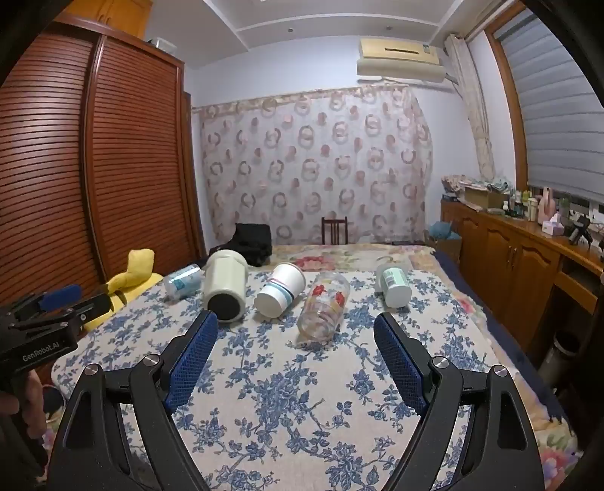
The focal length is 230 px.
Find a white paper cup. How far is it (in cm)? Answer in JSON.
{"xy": [286, 283], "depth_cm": 37.5}
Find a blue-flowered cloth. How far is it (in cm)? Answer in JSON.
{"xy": [278, 413], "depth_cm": 19.4}
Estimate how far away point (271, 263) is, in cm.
134.1
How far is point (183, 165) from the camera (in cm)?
126.0
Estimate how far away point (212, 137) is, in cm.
207.6
